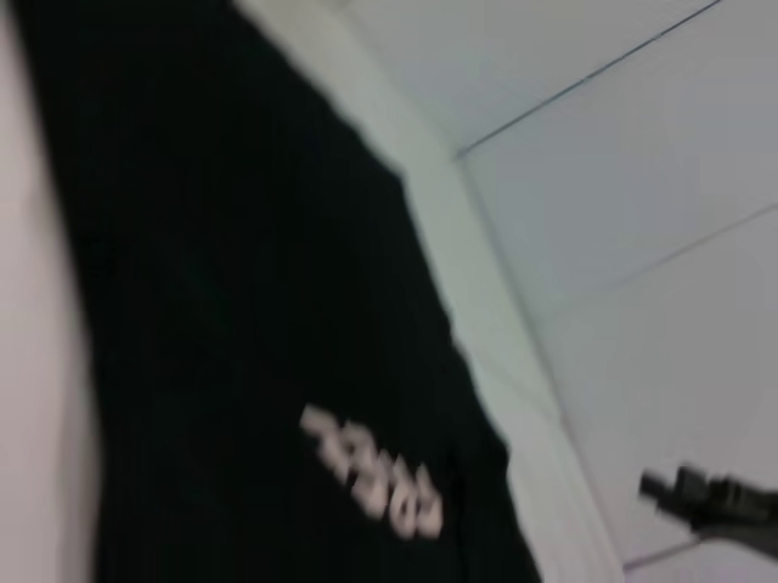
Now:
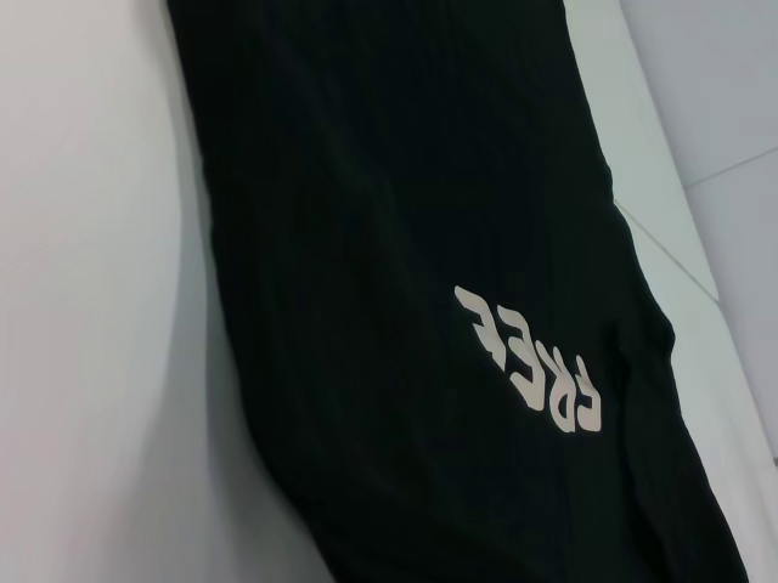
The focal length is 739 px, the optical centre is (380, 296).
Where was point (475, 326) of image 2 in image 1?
[324, 440]
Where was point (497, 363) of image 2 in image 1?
[342, 473]
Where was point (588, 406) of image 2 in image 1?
[429, 511]
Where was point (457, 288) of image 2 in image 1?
[308, 406]
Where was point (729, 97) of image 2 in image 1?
[558, 247]
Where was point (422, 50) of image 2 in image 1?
[280, 215]
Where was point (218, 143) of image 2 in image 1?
[103, 295]
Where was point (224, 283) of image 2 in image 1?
[104, 404]
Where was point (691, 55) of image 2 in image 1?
[525, 211]
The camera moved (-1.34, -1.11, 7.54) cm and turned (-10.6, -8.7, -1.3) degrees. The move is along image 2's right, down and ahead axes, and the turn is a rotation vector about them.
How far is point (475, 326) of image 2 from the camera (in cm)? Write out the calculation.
Match in image 1: (324, 440)
Lens distortion: small
With the camera's turn undone = (324, 440) rotated by (10.6, 8.7, 1.3) degrees = (435, 301)
Disparity in x = 435 − 475 = -40 px
Pixels from centre = 435 − 380 = 55 px
Depth = (focal length × move right − pixels from centre × move ahead) / disparity = (739 × (-1.34) − 55 × 7.54) / (-40) = (-990.26 − 414.7) / (-40) = -1404.96 / (-40) = 35.1 cm
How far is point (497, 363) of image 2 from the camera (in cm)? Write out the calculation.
Match in image 1: (342, 473)
Lens distortion: small
With the camera's turn undone = (342, 473) rotated by (10.6, 8.7, 1.3) degrees = (452, 334)
Disparity in x = 452 − 497 = -45 px
Pixels from centre = 452 − 380 = 72 px
Depth = (focal length × move right − pixels from centre × move ahead) / disparity = (739 × (-1.34) − 72 × 7.54) / (-45) = (-990.26 − 542.88) / (-45) = -1533.14 / (-45) = 34.1 cm
